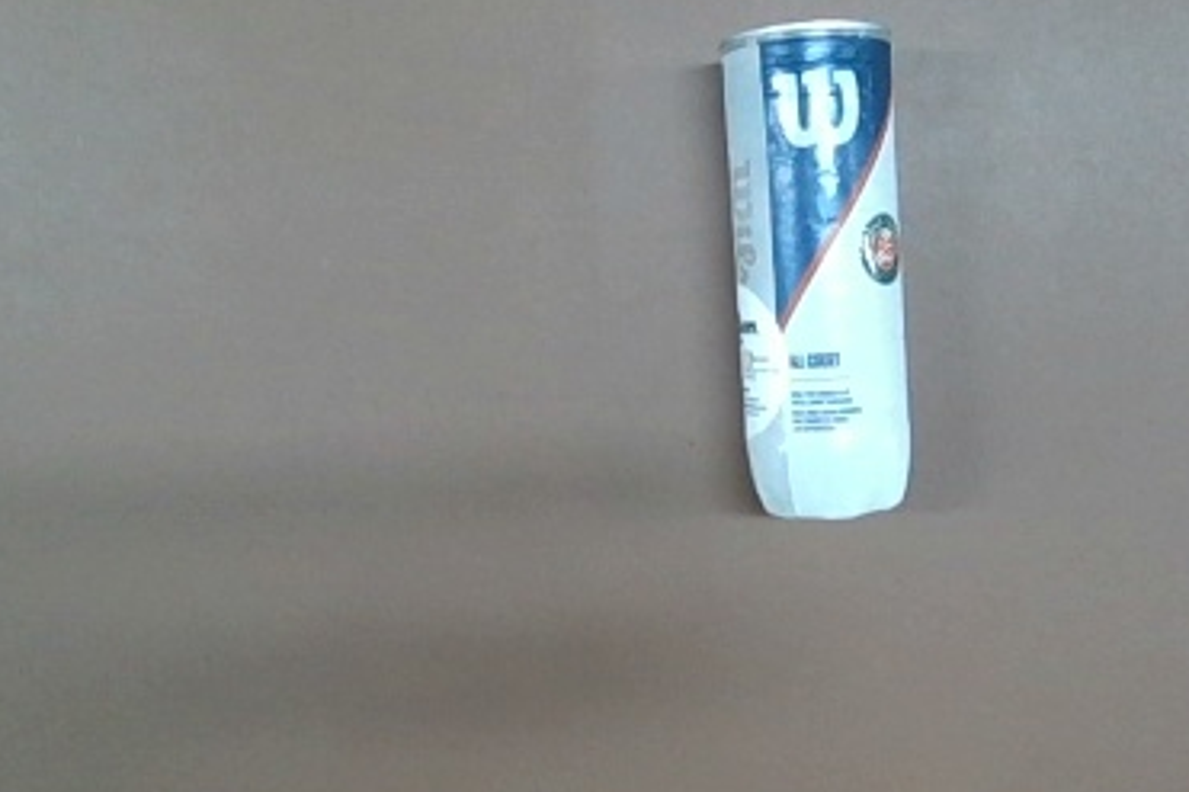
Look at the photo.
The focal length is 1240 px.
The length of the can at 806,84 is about two hundred eight millimetres.
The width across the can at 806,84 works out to seventy-one millimetres.
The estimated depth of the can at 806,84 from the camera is five hundred thirteen millimetres.
